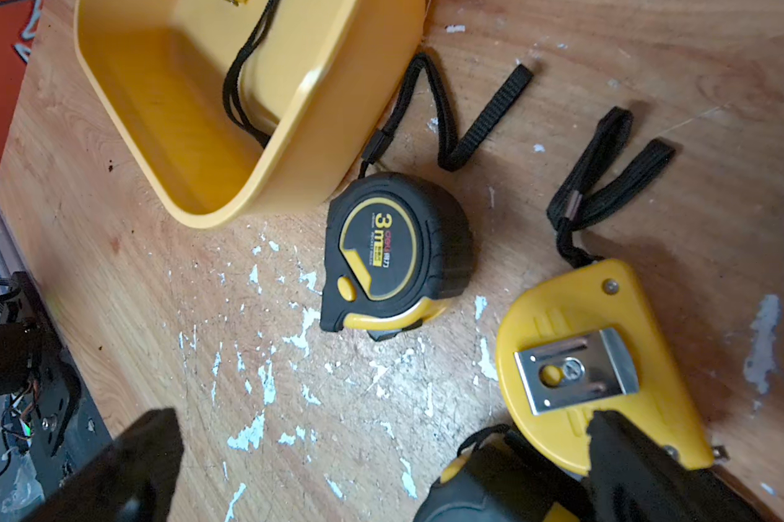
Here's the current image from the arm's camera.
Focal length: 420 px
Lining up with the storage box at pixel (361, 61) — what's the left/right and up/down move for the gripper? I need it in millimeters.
Left: 13 mm; up: 59 mm.
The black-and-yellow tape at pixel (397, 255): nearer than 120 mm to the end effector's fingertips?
Yes.
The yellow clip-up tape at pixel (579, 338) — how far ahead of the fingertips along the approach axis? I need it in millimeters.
39 mm.
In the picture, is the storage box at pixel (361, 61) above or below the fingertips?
Above.
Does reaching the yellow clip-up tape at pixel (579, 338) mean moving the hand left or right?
Right.
